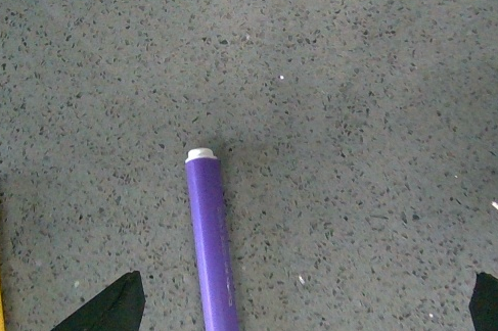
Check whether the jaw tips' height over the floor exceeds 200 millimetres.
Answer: no
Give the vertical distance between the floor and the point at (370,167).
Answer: 0 millimetres
